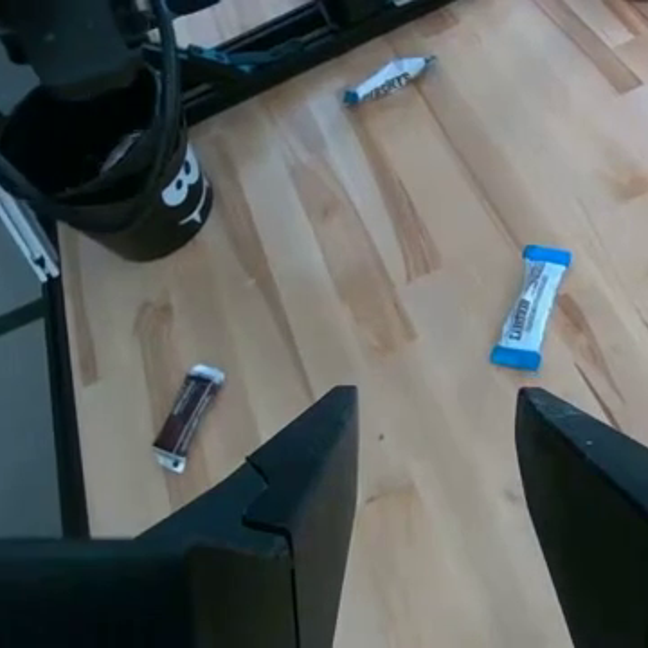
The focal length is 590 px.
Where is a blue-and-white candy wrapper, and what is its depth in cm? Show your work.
Pixel: (517, 348)
Edges: (512, 367), (548, 246)
Span in the image = √((548 - 512)² + (367 - 246)²) = 126 px
True span ≈ 9.3 cm
Distance from the camera = focal length · true span / span in the image = 590 · 9.3 / 126 = 43.5 cm
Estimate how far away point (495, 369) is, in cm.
40.9
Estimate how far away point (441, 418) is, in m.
0.401
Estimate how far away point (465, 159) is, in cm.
49.8
